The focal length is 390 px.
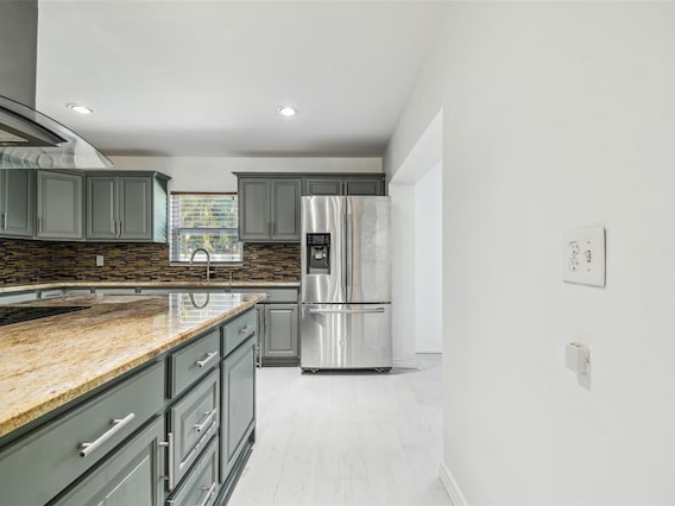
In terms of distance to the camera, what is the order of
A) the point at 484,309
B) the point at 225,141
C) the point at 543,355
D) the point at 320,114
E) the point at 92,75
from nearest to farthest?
the point at 543,355
the point at 484,309
the point at 92,75
the point at 320,114
the point at 225,141

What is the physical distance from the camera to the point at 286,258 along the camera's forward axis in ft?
16.3

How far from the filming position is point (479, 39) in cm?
156

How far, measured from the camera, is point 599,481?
0.85m

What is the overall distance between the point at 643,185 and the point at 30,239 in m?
5.26

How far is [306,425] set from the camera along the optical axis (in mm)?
2728

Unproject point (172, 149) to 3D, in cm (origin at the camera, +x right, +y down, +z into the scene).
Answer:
(-199, -126, 470)

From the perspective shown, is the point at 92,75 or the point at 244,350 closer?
the point at 244,350

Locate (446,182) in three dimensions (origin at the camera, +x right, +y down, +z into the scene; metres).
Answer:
(0.57, -0.37, 2.03)

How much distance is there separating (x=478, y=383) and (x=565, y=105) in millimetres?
1094

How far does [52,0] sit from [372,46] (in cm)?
173

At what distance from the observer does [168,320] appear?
155 cm

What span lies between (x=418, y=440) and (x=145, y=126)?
3.74m

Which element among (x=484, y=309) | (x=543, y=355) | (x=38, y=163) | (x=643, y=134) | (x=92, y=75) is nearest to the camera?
(x=643, y=134)

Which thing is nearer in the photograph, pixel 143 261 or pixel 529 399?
pixel 529 399

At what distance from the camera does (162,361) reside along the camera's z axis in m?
1.23

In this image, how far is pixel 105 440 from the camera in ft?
2.94

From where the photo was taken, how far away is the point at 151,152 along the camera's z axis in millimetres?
4866

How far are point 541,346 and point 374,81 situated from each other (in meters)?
2.37

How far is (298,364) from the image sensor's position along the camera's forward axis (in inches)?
170

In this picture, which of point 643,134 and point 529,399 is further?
point 529,399

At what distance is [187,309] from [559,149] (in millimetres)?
1659

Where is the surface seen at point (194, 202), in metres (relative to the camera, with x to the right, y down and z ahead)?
(-1.86, -0.65, 5.03)
